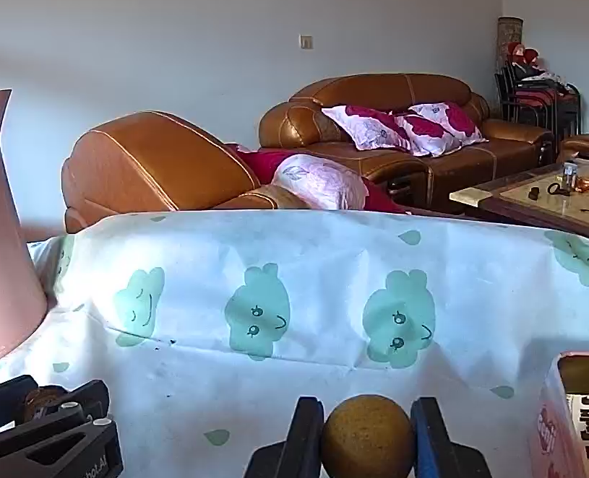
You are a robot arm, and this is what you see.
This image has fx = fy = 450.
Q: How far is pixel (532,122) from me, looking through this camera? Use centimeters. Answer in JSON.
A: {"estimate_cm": 343.6}
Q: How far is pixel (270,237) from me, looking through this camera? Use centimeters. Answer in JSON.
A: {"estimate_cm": 30.4}
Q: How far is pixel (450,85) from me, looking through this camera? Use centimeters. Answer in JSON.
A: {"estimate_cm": 327.0}
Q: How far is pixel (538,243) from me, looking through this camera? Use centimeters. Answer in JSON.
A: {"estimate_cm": 24.3}
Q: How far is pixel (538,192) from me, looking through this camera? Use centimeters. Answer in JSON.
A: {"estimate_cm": 157.3}
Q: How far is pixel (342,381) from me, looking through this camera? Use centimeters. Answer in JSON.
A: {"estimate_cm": 23.8}
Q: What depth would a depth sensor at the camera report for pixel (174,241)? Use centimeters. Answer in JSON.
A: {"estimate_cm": 32.6}
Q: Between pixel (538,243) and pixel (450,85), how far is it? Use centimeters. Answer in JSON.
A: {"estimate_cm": 344.6}
